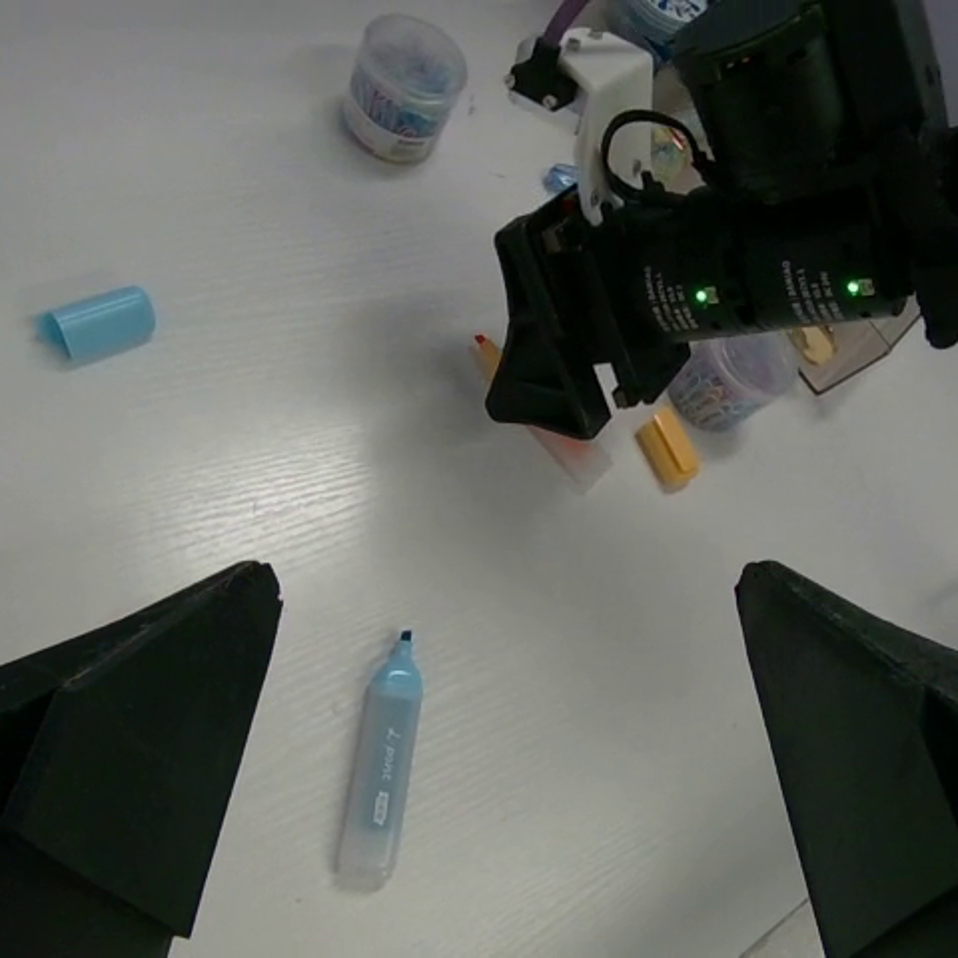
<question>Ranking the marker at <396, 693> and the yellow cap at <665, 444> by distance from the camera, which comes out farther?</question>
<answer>yellow cap</answer>
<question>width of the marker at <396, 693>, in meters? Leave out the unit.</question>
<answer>0.022</answer>
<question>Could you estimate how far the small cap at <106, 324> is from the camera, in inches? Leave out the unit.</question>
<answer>13.1</answer>
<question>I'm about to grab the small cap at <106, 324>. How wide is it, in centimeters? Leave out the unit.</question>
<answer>2.5</answer>
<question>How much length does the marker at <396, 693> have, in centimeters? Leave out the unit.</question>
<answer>10.5</answer>
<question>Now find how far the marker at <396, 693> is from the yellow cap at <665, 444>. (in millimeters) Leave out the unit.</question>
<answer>212</answer>
